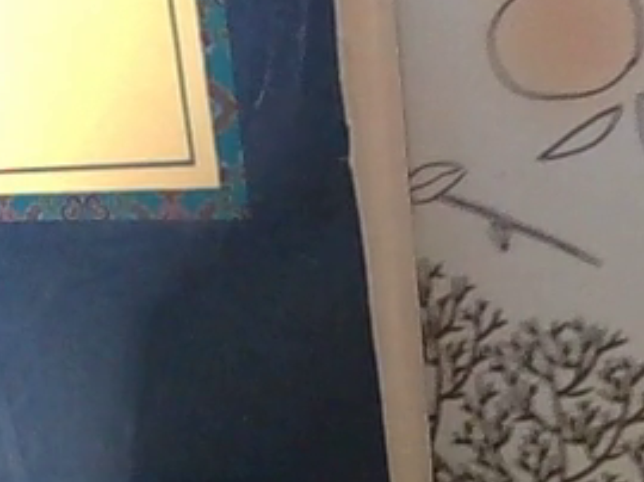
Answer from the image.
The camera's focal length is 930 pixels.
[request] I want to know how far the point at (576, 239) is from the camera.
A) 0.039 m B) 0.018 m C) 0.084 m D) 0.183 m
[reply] C) 0.084 m
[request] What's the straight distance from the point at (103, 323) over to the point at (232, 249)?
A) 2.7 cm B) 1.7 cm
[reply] B) 1.7 cm
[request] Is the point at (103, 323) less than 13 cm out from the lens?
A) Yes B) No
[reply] A) Yes
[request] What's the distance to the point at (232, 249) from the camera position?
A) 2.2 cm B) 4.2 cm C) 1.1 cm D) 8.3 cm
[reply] D) 8.3 cm
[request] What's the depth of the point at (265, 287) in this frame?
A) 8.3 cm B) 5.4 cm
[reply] A) 8.3 cm
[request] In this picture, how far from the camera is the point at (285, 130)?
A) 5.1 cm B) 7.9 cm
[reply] B) 7.9 cm
